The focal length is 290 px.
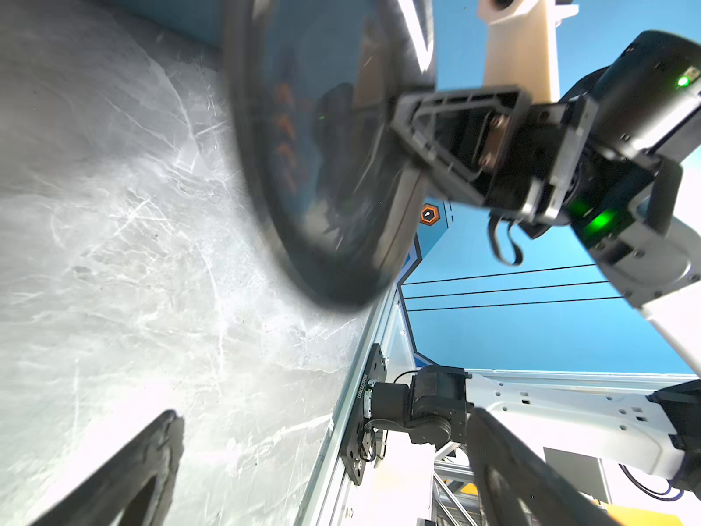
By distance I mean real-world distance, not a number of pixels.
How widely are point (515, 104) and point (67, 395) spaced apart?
276 millimetres

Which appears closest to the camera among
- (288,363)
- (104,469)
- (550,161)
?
(104,469)

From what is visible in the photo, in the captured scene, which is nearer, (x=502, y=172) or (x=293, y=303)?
(x=502, y=172)

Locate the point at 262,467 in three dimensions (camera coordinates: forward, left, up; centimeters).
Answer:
(25.0, 7.7, -16.4)

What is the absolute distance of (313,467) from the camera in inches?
12.68

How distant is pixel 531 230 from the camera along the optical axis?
8.49 inches

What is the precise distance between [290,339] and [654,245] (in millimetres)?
302

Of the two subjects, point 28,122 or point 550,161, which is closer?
point 28,122

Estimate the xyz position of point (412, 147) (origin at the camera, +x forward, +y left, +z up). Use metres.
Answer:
(0.172, -0.035, 0.062)

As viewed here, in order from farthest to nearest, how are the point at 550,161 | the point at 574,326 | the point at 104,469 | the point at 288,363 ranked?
the point at 574,326 > the point at 288,363 > the point at 550,161 > the point at 104,469

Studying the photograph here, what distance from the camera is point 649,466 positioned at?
1.068ft

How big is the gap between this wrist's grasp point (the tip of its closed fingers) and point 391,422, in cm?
37.8

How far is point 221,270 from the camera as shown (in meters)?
0.230

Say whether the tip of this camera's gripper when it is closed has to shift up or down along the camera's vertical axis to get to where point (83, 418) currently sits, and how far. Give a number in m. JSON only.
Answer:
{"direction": "down", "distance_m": 0.024}

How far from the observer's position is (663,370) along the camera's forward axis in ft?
2.168

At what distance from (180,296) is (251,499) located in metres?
0.167

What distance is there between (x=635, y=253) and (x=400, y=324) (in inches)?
20.51

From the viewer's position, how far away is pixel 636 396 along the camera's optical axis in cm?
37.1

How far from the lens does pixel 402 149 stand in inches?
7.13

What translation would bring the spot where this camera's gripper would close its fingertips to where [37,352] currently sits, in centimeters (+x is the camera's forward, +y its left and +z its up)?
(2.9, 13.5, 1.1)

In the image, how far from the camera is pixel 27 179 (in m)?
0.126

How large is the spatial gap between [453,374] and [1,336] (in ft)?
1.442

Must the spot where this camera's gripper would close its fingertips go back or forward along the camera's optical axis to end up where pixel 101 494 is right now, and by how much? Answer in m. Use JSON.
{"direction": "back", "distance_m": 0.038}

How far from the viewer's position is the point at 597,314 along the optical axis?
0.645m

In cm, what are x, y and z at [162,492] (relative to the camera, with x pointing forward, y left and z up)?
(7.7, 5.2, -5.9)

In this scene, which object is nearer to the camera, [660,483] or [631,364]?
[660,483]

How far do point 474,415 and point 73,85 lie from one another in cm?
24.0
